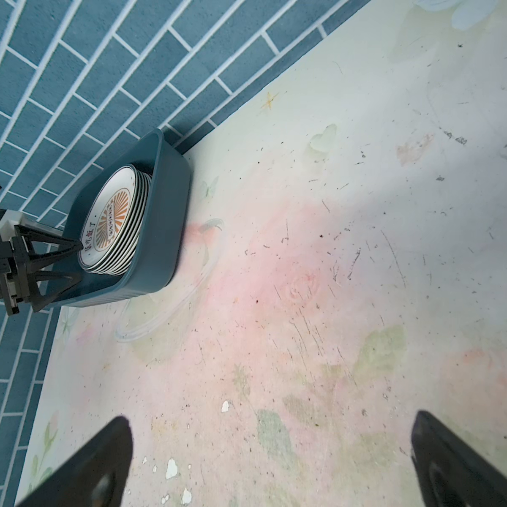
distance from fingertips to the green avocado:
no green avocado in this image
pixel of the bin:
(160, 233)
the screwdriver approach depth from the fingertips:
not in the image
